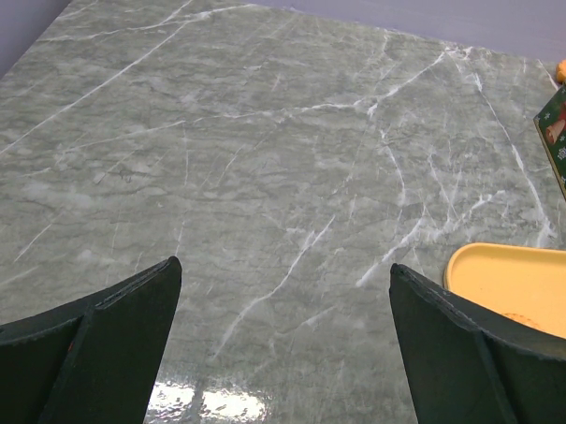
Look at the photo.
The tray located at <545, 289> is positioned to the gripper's right.
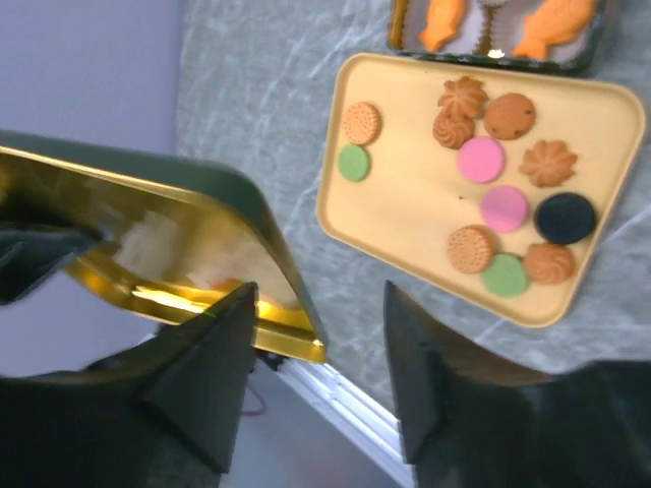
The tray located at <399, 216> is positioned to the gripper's right.
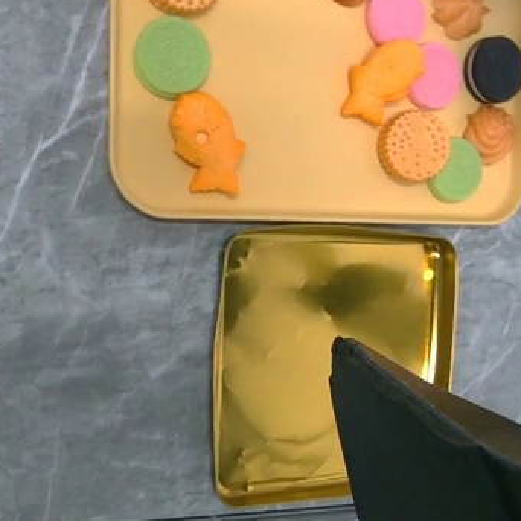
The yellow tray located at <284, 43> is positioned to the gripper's right.
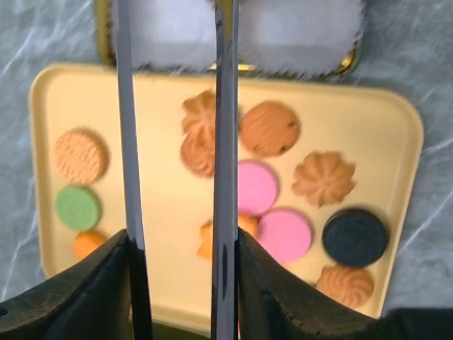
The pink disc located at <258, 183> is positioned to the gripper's right.
